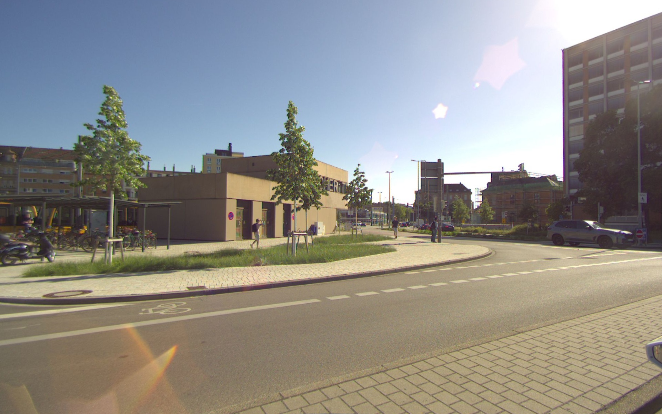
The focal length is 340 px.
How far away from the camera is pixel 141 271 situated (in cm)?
976

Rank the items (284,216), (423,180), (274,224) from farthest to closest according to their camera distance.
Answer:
(284,216)
(274,224)
(423,180)

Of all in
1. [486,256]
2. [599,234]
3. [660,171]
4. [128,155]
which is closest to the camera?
[128,155]

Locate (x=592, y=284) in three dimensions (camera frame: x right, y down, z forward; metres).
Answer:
(5.78, 1.60, 7.56)

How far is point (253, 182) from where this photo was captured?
25991 millimetres

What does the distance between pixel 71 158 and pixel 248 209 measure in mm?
14885

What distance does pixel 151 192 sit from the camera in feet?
85.8

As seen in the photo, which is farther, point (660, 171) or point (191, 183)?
point (660, 171)

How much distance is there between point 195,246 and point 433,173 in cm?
1785

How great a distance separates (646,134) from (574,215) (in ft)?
79.9

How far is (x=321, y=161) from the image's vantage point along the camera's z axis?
36775 millimetres

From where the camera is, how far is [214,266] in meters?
10.7

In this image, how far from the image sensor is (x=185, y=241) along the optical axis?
69.6 ft

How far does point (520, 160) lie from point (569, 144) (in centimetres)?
5703

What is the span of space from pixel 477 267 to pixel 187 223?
20.7 m

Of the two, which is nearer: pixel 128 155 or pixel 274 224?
pixel 128 155

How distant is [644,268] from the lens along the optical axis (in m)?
10.0

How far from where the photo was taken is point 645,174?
38400 mm

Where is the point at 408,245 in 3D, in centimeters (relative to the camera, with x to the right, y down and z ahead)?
(434, 199, 1966)

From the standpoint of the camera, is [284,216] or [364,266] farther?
[284,216]

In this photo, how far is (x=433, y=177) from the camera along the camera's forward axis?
26.5 meters

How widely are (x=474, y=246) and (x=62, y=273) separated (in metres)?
17.2

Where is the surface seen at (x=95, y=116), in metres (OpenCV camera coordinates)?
(-8.00, -3.02, 11.41)
